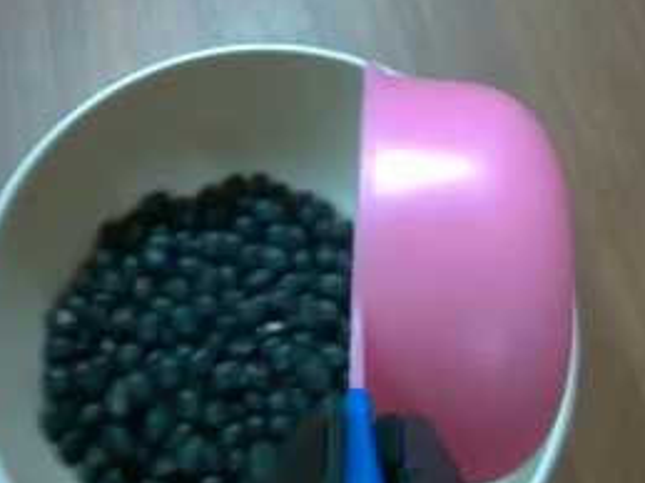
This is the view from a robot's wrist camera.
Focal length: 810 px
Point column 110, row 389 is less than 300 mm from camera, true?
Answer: Yes.
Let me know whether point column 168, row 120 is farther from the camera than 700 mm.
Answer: No.
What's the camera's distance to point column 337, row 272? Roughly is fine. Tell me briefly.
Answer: About 286 mm.
